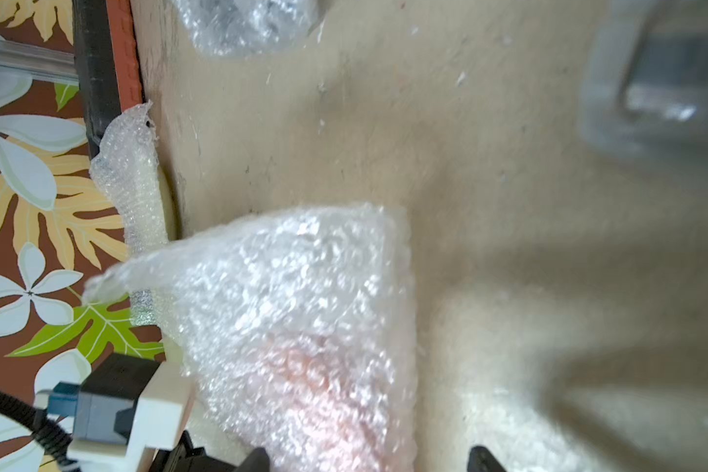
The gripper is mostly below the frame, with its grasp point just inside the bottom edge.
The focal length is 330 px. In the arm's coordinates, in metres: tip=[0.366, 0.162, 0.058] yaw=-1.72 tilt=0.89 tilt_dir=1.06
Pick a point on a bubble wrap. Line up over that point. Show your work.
Bubble wrap: pixel (238, 20)
Spot straight below the gripper: (460, 405)
Gap right in the picture: about -0.109 m
Gap up in the picture: about 0.151 m
Picture right, in the arm's axes = (cos(yaw), sin(yaw)) = (cos(-1.72), sin(-1.72)) = (-0.149, -0.989)
Picture up, in the arm's axes = (-sin(yaw), cos(yaw)) = (0.989, -0.149)
Move = gap right * picture right + gap up * picture up = -0.109 * (-0.149, -0.989) + 0.151 * (0.989, -0.149) = (0.166, 0.085) m
Goal = tip + move = (0.366, 0.162) + (0.166, 0.085) = (0.532, 0.247) m
Length of the move = sqrt(0.166^2 + 0.085^2) = 0.186 m
Lined up before the move (within 0.02 m)? 0.186 >= 0.02, so no
